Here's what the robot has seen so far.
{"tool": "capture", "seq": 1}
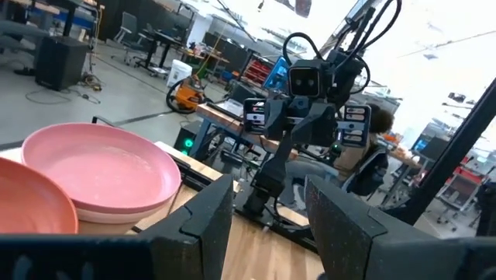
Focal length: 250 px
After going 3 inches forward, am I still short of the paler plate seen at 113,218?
yes
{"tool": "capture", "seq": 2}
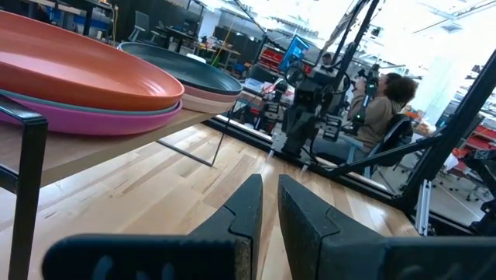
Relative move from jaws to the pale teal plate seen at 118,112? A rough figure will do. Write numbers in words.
left: four inches, then up: one inch, then forward: three inches
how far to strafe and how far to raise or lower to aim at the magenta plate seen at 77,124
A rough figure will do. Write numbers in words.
left: five inches, then up: zero inches
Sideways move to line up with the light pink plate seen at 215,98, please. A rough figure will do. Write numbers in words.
left: two inches
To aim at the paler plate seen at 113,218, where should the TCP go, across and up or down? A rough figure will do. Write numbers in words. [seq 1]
left: seven inches, then down: five inches
